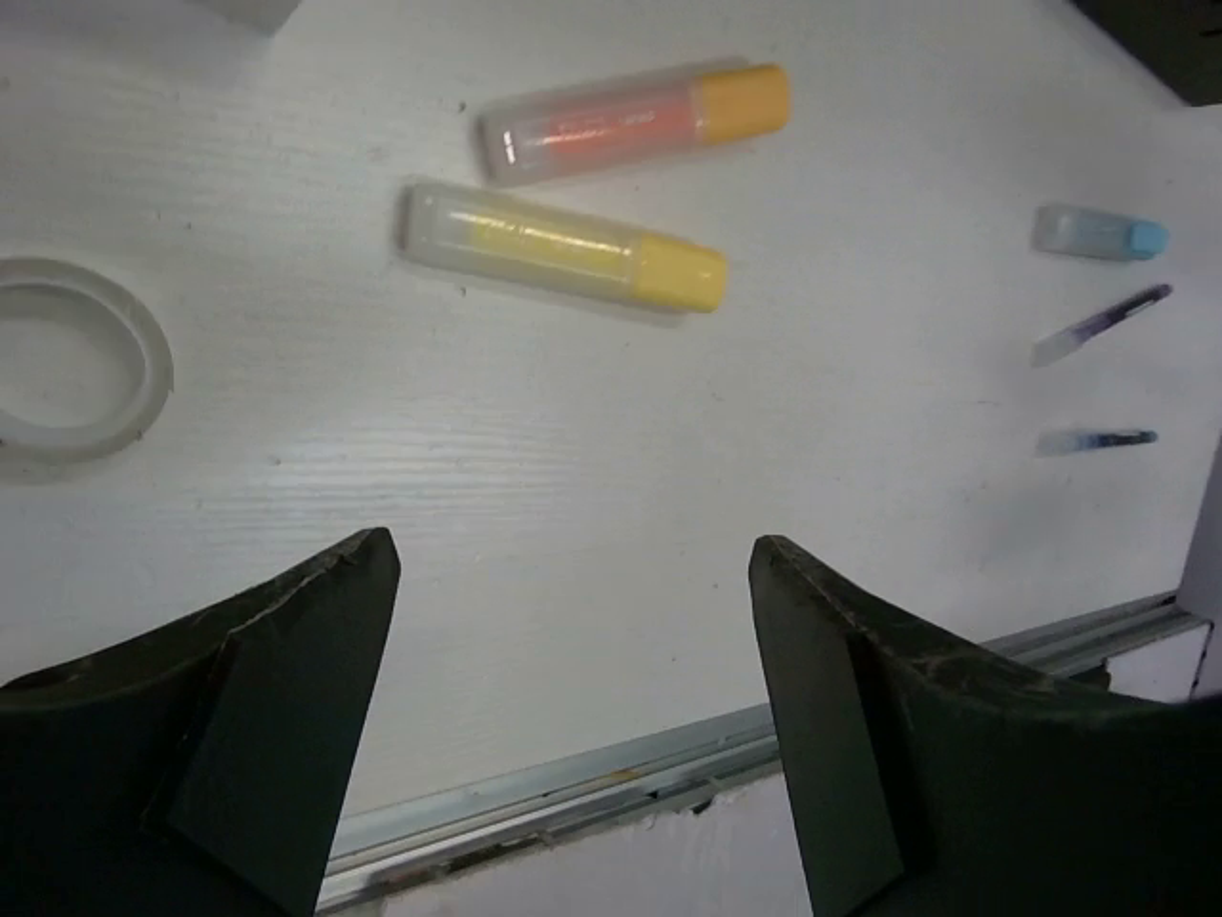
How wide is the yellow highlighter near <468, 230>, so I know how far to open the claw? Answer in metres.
about 0.025 m
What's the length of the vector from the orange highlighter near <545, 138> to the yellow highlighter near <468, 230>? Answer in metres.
about 0.038 m
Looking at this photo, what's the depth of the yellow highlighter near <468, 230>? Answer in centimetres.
about 23.6 cm
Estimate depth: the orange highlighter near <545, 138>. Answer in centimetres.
about 23.7 cm
